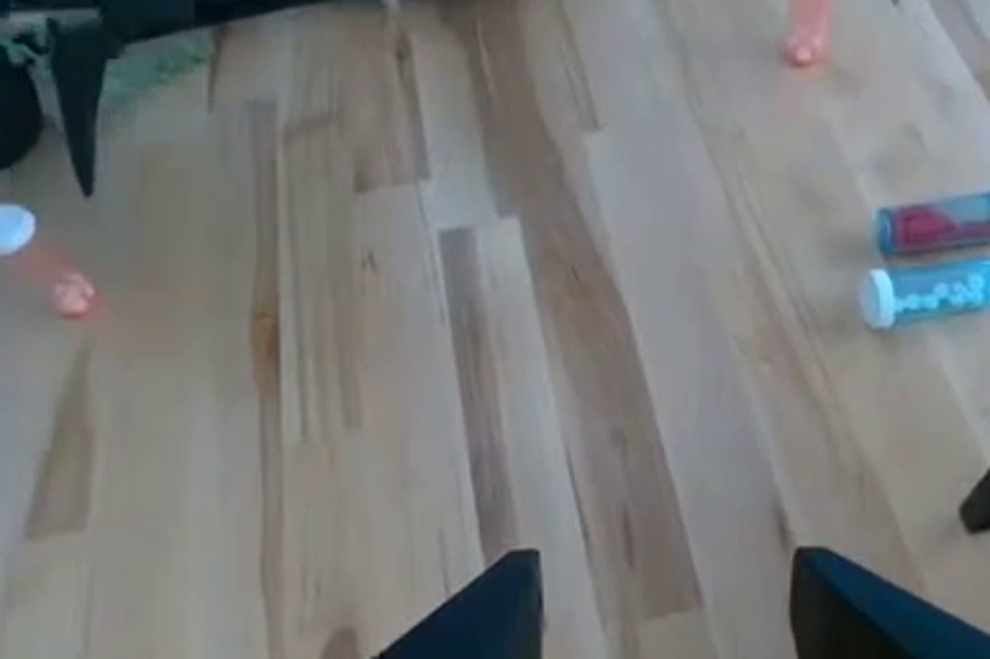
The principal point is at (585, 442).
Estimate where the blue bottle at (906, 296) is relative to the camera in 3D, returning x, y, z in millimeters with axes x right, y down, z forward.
(143, -67, 391)
